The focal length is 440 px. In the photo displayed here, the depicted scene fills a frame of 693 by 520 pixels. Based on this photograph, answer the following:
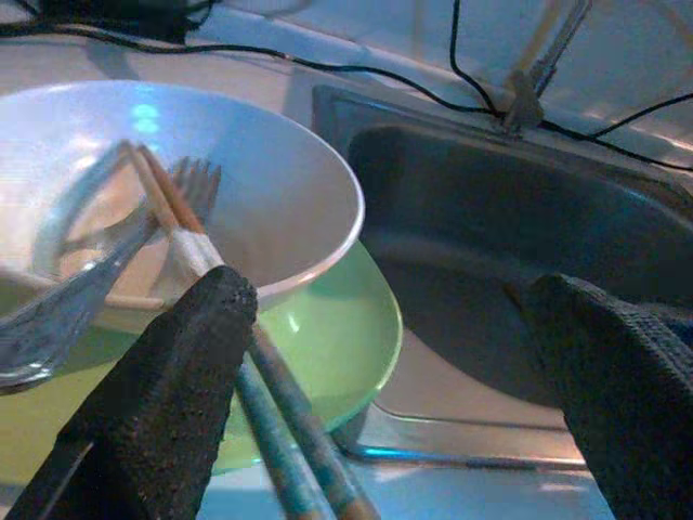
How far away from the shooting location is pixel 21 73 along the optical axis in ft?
1.098

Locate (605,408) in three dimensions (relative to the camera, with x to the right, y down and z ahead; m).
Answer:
(0.043, 0.025, 0.074)

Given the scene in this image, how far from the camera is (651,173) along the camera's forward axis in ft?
2.067

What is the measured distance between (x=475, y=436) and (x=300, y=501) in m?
0.155

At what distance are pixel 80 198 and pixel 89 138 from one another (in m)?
0.032

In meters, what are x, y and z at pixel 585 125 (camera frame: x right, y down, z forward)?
(0.337, -0.195, 0.621)

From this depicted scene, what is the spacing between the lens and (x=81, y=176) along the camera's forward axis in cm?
20.7

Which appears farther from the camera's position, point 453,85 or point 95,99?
point 453,85

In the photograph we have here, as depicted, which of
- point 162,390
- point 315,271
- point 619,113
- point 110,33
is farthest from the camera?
point 619,113

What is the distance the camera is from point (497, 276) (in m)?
0.603

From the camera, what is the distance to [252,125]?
248 millimetres

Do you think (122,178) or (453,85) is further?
(453,85)

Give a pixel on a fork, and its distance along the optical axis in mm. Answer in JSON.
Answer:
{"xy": [97, 271], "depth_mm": 125}

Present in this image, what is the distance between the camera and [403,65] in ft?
1.780

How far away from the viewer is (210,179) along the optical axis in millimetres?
245

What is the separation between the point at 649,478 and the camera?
0.210 ft

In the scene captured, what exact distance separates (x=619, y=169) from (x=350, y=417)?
1.946 feet

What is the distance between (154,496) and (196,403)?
0.049ft
